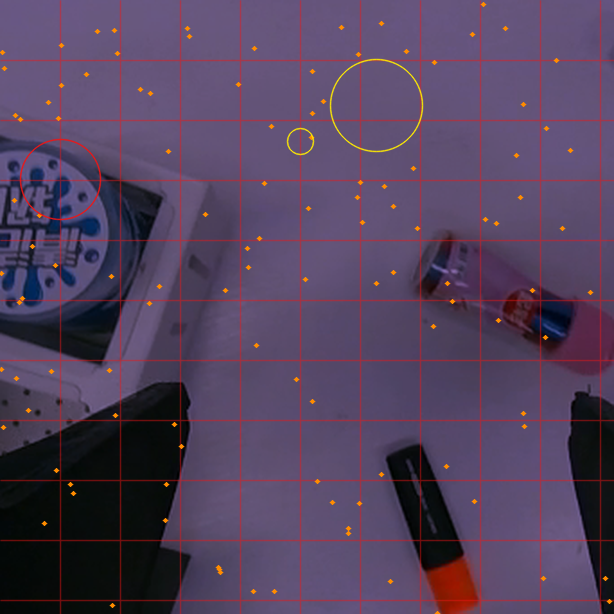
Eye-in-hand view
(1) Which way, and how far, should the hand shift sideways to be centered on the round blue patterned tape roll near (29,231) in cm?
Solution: Left by 12.6 centimetres
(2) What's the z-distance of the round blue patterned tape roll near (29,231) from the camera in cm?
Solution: Approx. 24.6 centimetres
